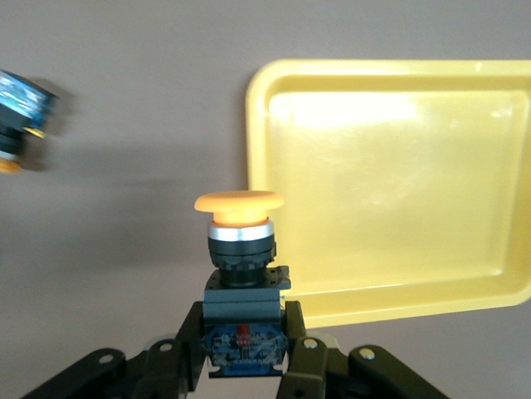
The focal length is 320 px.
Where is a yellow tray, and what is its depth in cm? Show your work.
Location: (397, 161)
Opposite edges: (388, 61), (388, 318)
Size in the image = 318 - 61 = 257 px
True size: about 26.1 cm
Depth = focal length * true size / size in the image = 320 * 26.1 / 257 = 32.5 cm
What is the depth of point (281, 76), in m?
0.279
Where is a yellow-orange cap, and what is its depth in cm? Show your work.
Location: (242, 208)
Opposite edges: (195, 208), (275, 208)
Size in the image = 275 - 195 = 80 px
True size: about 3.4 cm
Depth = focal length * true size / size in the image = 320 * 3.4 / 80 = 13.6 cm
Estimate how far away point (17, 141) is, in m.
0.270
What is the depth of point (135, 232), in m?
0.320
